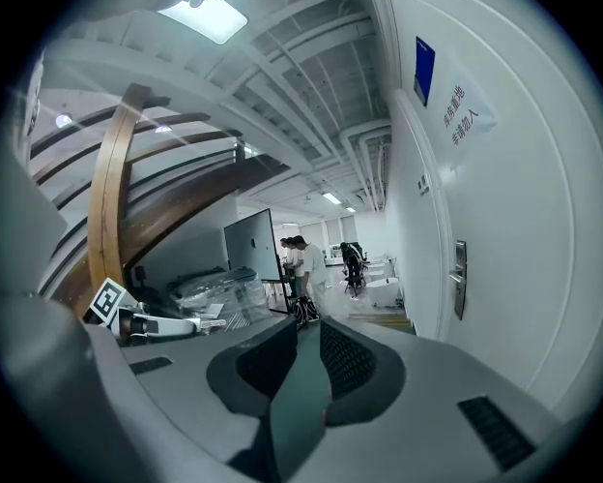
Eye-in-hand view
Q1. Please report the distance between the lens and the spot at pixel (269, 222).
A1. 1.76 meters

Q2. How far does the camera sit from the spot at pixel (223, 171)?
A2. 1.07 meters

Q3. Which is closest to the camera between the spot at pixel (182, 228) and the spot at pixel (247, 316)?
A3. The spot at pixel (247, 316)

